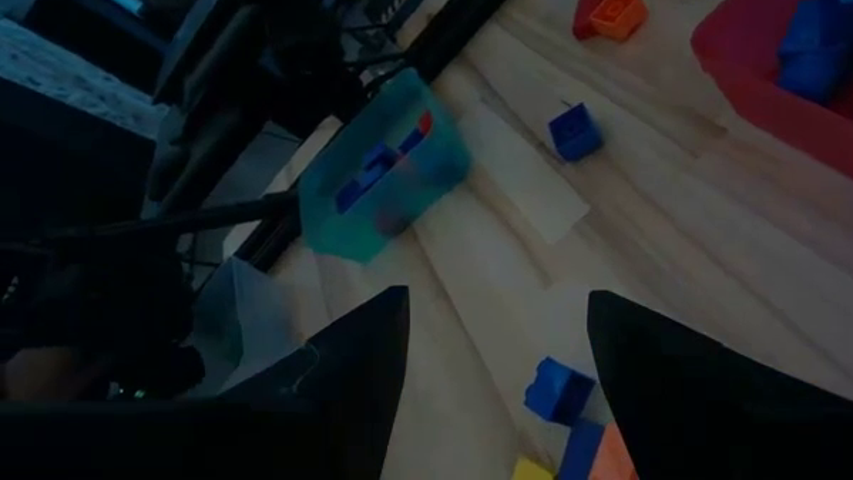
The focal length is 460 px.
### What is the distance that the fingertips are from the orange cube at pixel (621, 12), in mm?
354

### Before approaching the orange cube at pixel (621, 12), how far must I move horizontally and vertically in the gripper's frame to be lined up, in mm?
122 to the right, 88 up

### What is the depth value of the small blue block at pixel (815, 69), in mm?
250

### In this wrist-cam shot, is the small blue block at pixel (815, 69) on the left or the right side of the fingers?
right

